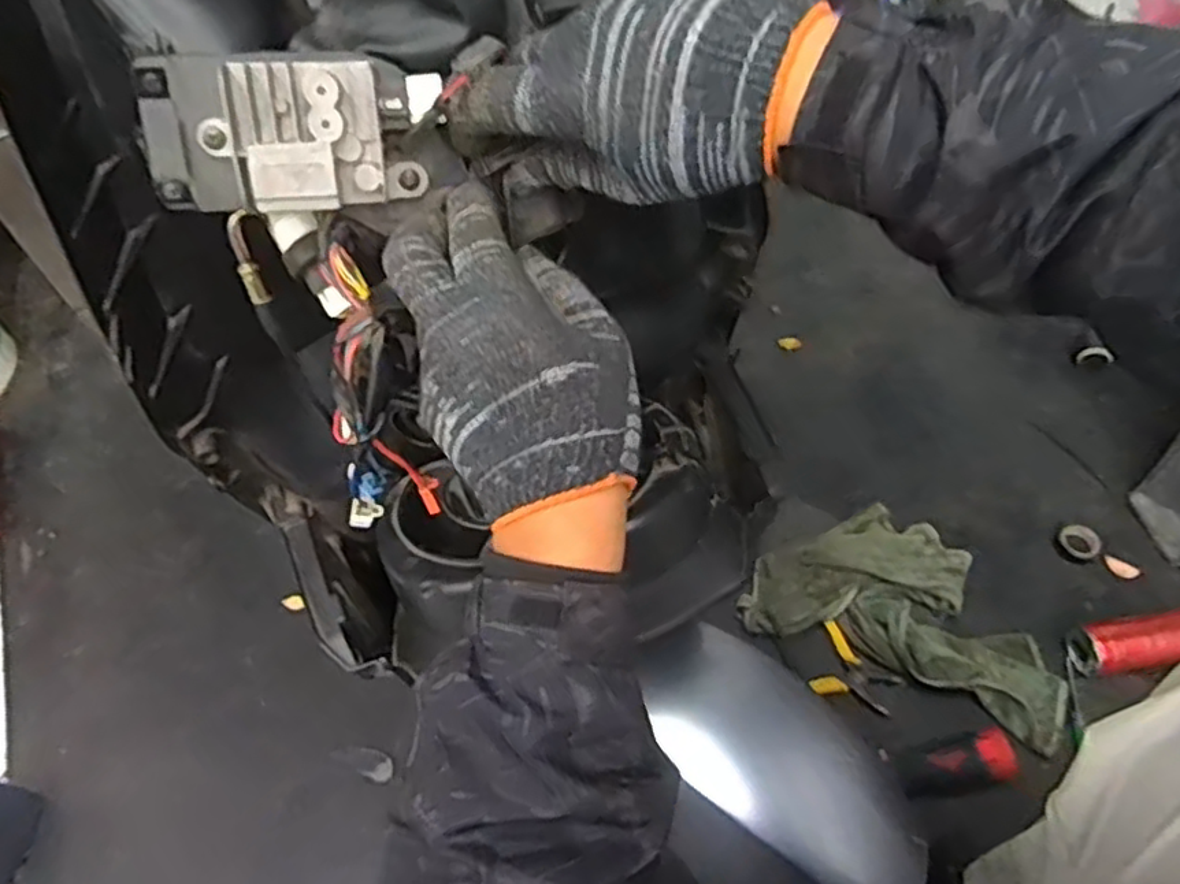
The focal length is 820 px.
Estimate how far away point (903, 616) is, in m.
0.975
